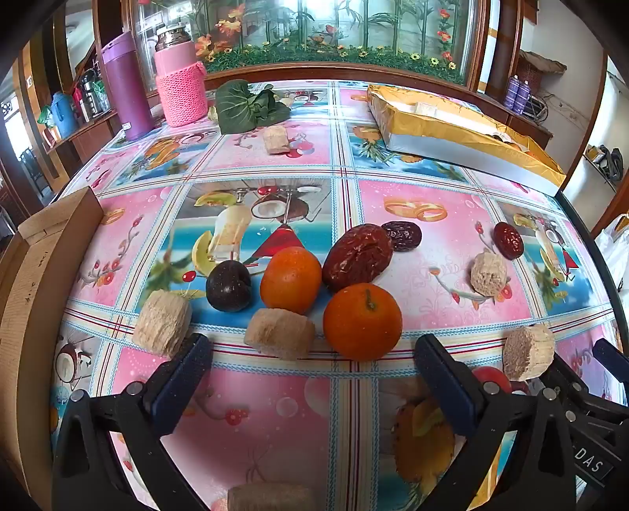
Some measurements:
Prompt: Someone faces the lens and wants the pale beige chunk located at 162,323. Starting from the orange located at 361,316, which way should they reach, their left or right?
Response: Right

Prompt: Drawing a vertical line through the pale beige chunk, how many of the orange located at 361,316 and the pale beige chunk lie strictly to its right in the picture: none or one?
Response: One

